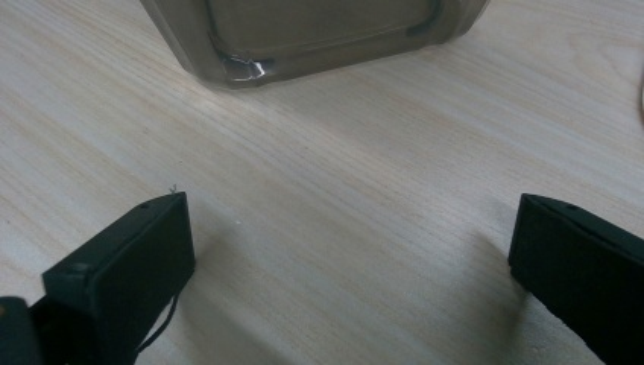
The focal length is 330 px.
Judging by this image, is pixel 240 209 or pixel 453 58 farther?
pixel 453 58

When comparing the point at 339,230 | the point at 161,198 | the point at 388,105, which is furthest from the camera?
the point at 388,105

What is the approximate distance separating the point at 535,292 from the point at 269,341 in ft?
0.222

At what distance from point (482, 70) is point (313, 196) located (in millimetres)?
87

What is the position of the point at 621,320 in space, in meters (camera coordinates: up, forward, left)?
(-0.024, 0.058, -0.053)

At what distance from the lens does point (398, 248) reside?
0.099m

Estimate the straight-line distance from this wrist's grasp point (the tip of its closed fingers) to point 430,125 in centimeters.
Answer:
4.1

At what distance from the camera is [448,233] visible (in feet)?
0.331

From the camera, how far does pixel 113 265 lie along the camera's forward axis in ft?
0.184

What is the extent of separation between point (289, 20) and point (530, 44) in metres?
0.103

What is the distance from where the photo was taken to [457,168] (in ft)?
0.366

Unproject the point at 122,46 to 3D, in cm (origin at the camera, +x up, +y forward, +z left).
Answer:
(5.7, 13.8, 8.4)

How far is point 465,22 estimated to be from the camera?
0.461ft

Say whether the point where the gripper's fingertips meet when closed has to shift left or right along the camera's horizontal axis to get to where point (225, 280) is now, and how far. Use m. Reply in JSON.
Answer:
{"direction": "left", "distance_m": 0.036}

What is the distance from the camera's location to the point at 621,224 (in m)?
0.102

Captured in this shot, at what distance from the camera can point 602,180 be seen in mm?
109

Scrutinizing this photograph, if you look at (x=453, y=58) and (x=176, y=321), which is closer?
(x=176, y=321)

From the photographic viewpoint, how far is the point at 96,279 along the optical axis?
0.052 meters

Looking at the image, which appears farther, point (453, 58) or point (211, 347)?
point (453, 58)

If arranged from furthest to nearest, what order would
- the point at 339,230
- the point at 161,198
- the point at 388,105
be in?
the point at 388,105 > the point at 339,230 > the point at 161,198

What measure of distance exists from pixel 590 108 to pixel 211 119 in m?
0.141

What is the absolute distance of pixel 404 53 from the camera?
0.136 metres

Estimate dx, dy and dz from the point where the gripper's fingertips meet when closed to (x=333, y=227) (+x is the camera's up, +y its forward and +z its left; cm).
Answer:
(-0.7, -1.0, 0.5)

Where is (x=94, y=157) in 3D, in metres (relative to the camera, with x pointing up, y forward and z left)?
(0.009, 0.113, 0.078)

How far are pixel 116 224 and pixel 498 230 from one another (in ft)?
0.338

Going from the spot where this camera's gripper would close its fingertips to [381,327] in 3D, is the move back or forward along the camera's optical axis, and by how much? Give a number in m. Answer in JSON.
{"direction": "back", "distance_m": 0.023}

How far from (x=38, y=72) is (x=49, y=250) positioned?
7.8cm
